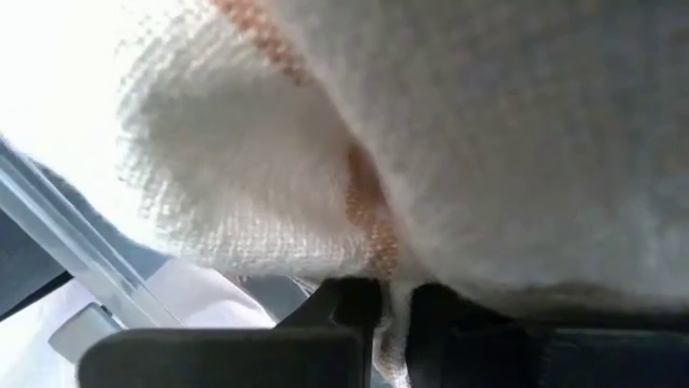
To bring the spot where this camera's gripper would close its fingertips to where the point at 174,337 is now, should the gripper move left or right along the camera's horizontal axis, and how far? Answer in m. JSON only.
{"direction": "left", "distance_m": 0.028}

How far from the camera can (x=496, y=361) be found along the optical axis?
40 mm

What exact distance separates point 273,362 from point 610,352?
34 mm

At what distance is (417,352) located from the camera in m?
0.070

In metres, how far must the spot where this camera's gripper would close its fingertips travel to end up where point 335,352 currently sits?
0.075

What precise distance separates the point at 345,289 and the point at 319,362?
0.122 feet

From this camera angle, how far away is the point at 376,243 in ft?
0.238

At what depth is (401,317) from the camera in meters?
0.078

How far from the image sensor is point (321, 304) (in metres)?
0.066

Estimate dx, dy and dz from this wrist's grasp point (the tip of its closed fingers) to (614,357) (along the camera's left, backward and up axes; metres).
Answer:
(-0.017, 0.074, 0.002)

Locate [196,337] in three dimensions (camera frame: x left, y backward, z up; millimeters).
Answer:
(15, -35, -14)

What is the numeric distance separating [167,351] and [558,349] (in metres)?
0.040

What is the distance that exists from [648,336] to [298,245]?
0.057 metres

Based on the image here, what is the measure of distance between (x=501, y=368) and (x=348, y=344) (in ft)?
0.059

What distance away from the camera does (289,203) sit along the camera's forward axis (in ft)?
0.248

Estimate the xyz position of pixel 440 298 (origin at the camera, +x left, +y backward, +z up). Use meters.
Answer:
(-0.018, -0.069, -0.020)

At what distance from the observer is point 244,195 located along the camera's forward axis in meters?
0.076

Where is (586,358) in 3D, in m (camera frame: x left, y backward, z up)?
(-0.025, -0.035, -0.017)

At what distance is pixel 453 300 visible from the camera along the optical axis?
0.221 ft

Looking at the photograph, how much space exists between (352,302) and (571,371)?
3.9cm

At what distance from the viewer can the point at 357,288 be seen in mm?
74
